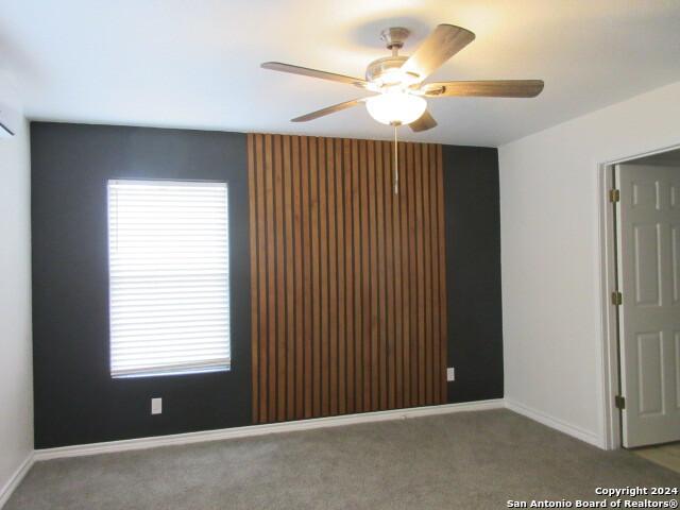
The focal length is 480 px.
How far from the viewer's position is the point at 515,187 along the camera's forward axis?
4.28m

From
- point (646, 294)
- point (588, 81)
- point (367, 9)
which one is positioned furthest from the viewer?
point (646, 294)

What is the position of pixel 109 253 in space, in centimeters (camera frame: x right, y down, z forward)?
(-171, -1, 355)

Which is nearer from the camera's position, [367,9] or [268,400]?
[367,9]

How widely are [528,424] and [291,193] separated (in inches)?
107

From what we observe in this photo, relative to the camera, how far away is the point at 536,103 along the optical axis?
3221 mm

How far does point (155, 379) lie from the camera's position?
360 cm

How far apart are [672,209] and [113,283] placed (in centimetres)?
420

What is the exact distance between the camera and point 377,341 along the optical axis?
411cm

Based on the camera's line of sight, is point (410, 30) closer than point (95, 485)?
Yes

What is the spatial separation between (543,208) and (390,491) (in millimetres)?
2541

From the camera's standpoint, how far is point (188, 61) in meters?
2.43

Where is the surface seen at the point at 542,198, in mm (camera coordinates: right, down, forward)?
(1691, -475, 3979)

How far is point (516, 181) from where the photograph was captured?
168 inches

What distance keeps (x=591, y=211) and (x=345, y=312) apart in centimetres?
204

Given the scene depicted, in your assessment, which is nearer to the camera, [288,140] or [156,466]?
[156,466]

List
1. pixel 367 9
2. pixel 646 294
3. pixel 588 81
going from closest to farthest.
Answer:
1. pixel 367 9
2. pixel 588 81
3. pixel 646 294

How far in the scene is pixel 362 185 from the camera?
162 inches

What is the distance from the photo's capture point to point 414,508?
8.71 feet

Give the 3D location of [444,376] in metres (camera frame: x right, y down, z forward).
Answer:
(0.94, 1.09, 4.28)

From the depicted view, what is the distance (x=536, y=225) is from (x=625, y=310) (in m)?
0.99

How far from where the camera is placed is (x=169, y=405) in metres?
3.62

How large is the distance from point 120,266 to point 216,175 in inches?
39.1
